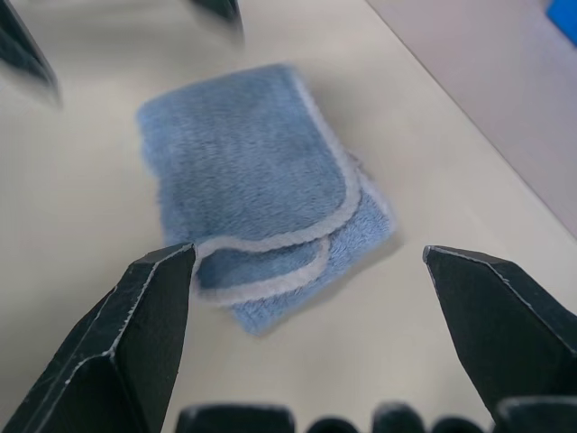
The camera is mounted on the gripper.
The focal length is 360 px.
The surface at (296, 216) farther than the surface at (136, 319) by?
Estimated 17.4 centimetres.

Estimate the camera's range to the doubled layers near (270, 193).
24.1 centimetres, roughly.

Is it the case that the surface at (389, 32) is closer to the camera than the surface at (167, 224)?
no

Note to self: check how much farther the surface at (252, 146) is from the camera than the surface at (516, 320).
By about 18.6 centimetres.

Give me the depth of the surface at (457, 98).
30.9 centimetres, roughly.

The surface at (296, 216) is how far from the doubled layers near (270, 193)?
It comes to 2.4 centimetres.

So how far is the surface at (389, 32) from the surface at (136, 319)?
About 34.4 centimetres apart.

how far apart the surface at (167, 224) and the surface at (457, 98)
About 26.4 centimetres, straight-line.

